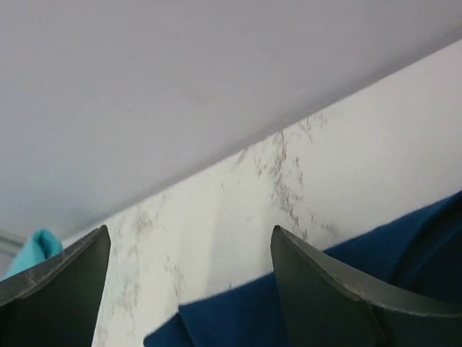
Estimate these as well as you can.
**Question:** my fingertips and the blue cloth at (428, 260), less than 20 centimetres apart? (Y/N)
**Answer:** Y.

